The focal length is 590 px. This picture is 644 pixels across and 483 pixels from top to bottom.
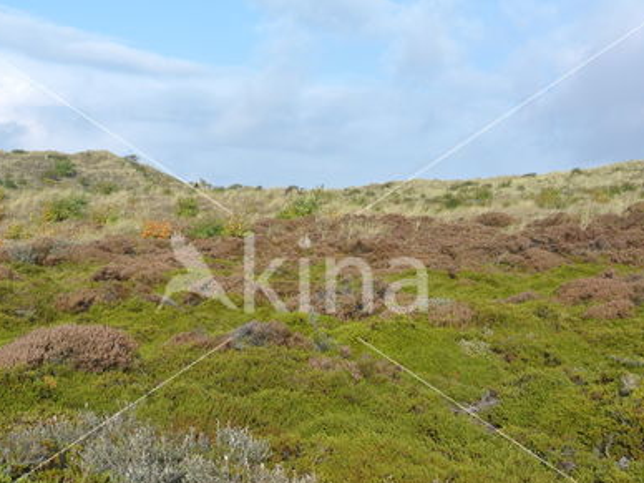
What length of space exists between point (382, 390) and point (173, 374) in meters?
3.44

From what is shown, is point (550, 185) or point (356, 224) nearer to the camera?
point (356, 224)

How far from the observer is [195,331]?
12216mm

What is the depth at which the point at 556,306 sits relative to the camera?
14.9 m

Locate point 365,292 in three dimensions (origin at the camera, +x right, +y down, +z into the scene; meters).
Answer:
(1.22, 1.46, 16.59)

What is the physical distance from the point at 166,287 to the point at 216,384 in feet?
24.8

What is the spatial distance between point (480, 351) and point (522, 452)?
14.7 ft

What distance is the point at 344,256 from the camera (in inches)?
920

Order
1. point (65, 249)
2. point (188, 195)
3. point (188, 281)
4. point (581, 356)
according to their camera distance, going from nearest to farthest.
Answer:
point (581, 356) → point (188, 281) → point (65, 249) → point (188, 195)

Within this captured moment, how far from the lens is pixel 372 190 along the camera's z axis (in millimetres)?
47863

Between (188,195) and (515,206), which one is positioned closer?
(515,206)

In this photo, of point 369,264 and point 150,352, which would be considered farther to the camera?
point 369,264

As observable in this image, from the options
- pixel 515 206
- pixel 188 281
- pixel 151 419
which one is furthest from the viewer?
pixel 515 206

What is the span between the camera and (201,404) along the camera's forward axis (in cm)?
831

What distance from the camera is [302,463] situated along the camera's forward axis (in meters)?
6.65

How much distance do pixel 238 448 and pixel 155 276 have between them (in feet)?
38.0

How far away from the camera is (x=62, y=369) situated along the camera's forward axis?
357 inches

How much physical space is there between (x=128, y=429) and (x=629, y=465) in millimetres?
5947

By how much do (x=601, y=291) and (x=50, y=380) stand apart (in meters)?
13.7

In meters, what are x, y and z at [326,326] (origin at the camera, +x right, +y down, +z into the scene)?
(0.09, 1.95, 13.50)

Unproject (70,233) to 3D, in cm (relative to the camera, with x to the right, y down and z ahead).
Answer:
(-1148, -36, 2656)

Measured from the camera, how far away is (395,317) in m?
13.2

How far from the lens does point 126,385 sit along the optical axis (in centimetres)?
891
